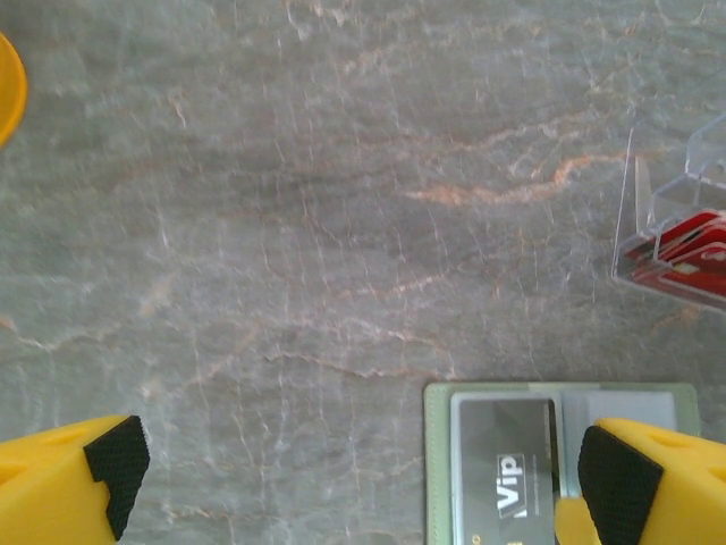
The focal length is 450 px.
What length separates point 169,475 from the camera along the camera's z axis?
0.210 meters

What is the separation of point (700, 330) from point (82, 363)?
0.343m

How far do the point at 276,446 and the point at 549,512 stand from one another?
144 mm

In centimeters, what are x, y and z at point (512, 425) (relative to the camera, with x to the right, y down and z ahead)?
(8.1, 7.9, 23.2)

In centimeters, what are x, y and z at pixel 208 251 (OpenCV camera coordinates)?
(-7.7, -1.1, 23.0)

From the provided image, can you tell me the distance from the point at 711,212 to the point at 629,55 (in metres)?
0.136

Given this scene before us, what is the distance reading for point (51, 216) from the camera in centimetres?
22.2

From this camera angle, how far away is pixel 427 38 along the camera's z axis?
0.890 feet

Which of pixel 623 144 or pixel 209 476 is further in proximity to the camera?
pixel 623 144

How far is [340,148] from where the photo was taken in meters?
0.251

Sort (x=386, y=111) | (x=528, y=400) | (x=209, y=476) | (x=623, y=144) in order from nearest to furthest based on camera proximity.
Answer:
(x=209, y=476)
(x=528, y=400)
(x=386, y=111)
(x=623, y=144)

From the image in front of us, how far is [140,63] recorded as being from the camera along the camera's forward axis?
0.242m

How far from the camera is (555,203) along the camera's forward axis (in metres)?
0.266

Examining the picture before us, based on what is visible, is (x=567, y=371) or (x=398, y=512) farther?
(x=567, y=371)

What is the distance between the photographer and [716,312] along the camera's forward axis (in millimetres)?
270

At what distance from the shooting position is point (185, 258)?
22.8 cm

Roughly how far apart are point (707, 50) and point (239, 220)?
33.3 cm
